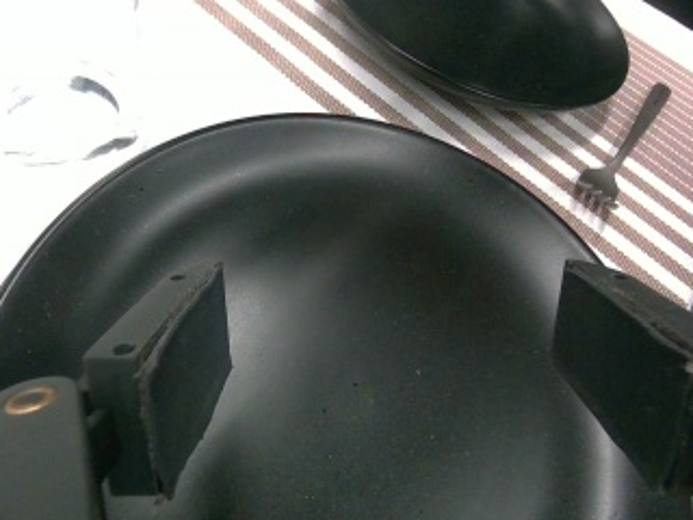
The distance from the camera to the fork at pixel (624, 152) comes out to 29.2 centimeters.
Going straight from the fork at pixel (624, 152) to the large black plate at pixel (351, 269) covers 21.8 centimeters.
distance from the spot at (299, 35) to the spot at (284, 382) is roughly 20.8 centimeters
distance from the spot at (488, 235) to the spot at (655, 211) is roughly 14.5 centimeters
